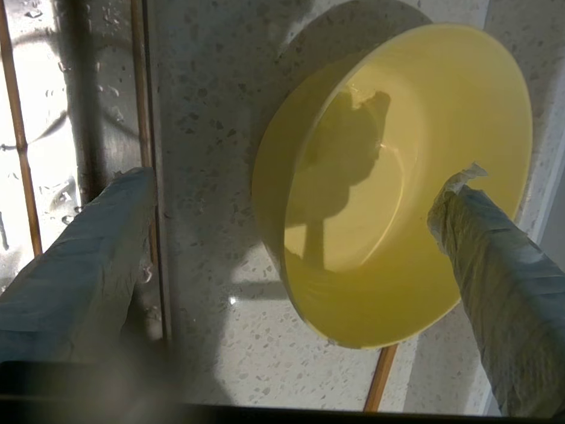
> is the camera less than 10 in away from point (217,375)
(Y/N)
Y.
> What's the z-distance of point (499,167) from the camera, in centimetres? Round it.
17 cm.
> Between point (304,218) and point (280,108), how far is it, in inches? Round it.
2 in.
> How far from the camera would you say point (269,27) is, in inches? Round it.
6 in.
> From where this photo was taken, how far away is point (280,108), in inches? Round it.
6 in.
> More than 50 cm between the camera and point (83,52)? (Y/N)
N.
